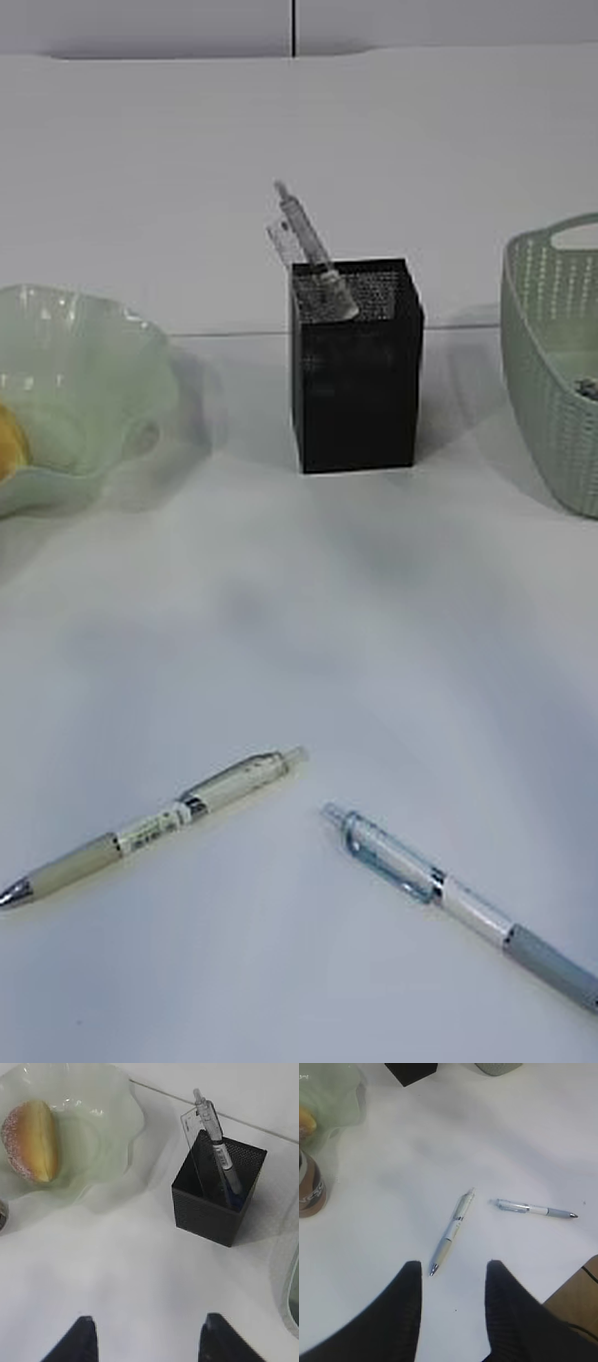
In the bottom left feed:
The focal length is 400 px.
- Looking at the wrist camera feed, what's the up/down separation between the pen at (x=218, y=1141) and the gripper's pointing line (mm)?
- 1 mm up.
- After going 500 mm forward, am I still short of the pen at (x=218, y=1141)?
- No.
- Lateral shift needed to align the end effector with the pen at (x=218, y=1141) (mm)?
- 78 mm right.
